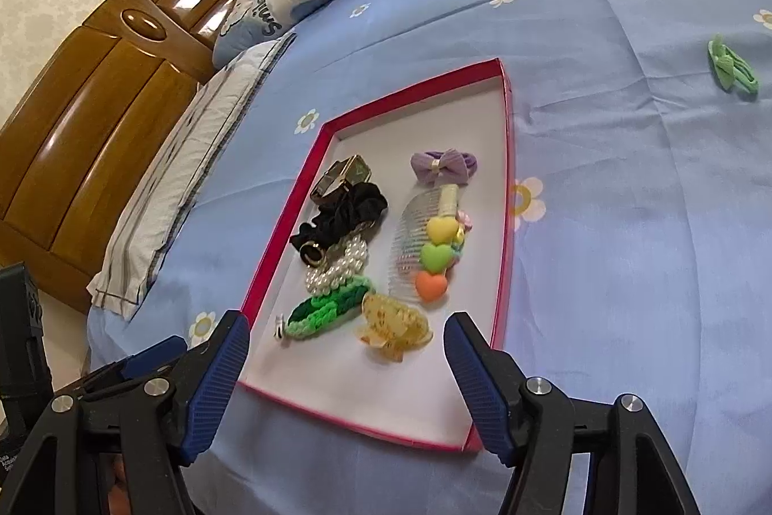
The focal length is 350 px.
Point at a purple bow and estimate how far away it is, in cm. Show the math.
Pixel: (448, 168)
Endpoints: (411, 166), (476, 167)
Size in pixels = sqrt((476 - 411)**2 + (167 - 166)**2) = 65 px
Physical size ~ 4.9 cm
Distance from the camera = focal length * physical size / size in pixels = 350 * 4.9 / 65 = 26.4 cm
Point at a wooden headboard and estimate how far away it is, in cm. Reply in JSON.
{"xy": [51, 189], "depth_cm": 75.1}
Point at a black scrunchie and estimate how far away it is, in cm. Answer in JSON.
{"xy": [350, 206], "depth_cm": 27.0}
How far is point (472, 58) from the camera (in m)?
0.32
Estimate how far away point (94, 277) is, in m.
0.81
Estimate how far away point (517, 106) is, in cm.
24.9
